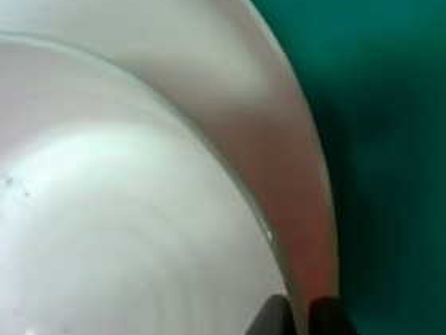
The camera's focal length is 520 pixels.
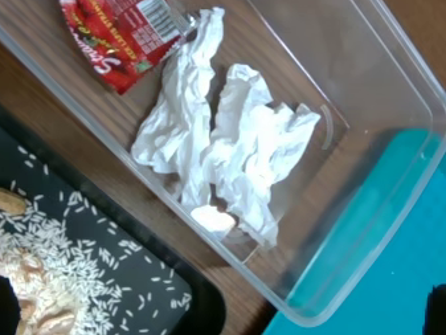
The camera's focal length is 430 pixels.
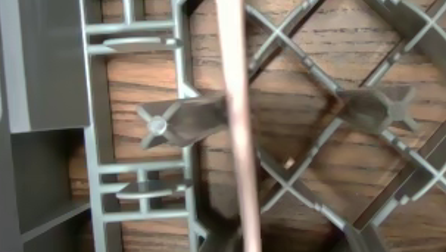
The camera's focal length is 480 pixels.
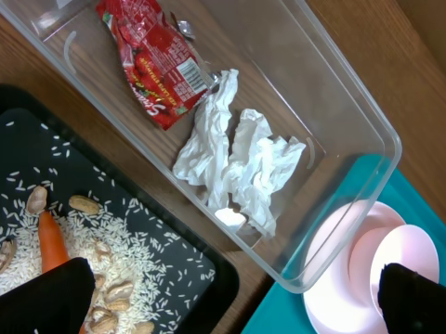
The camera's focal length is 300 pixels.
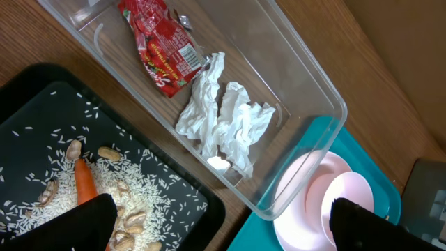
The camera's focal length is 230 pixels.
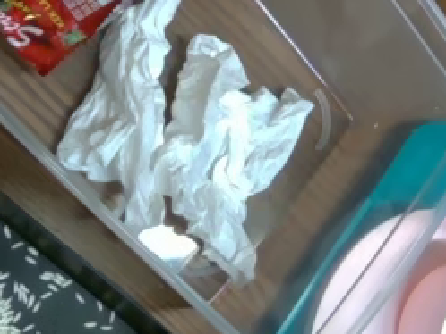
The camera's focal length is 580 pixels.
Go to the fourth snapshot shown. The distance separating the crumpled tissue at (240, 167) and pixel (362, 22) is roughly 28.2 centimeters.
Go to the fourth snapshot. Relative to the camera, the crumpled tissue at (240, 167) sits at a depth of 31.2 centimeters.
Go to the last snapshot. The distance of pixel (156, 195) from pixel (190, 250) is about 3.9 centimeters.
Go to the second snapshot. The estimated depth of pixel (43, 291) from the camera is 28.1 centimeters.
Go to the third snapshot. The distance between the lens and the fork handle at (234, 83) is 16.1 centimeters.
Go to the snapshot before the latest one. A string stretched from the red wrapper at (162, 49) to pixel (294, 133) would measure 24.7 centimeters.
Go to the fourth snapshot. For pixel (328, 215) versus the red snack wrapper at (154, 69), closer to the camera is the red snack wrapper at (154, 69).
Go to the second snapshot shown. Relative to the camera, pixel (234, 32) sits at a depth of 33.7 centimeters.
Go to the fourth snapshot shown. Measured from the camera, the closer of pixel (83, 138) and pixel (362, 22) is pixel (83, 138).
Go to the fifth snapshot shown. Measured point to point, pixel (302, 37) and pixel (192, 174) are 30.1 centimeters apart.
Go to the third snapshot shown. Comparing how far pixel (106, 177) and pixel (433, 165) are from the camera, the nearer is pixel (433, 165).
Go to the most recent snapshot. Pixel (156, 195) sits 30.8 centimeters from the camera.
